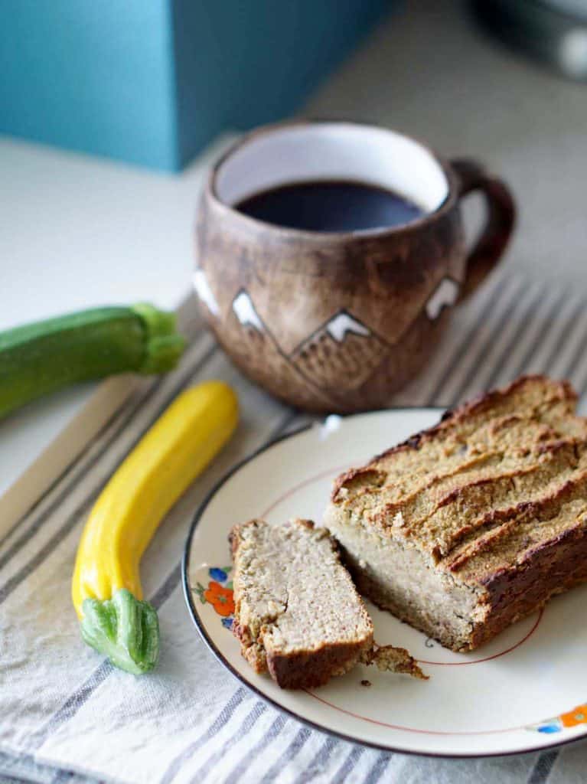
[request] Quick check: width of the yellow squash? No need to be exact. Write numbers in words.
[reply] two centimetres
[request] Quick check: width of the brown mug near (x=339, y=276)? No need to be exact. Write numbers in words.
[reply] eleven centimetres
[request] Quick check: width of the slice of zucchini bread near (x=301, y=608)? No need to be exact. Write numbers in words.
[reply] four centimetres
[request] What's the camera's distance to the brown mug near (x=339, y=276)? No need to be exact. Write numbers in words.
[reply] fifty-five centimetres
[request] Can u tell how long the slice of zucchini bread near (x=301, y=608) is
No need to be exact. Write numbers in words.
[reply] seven centimetres
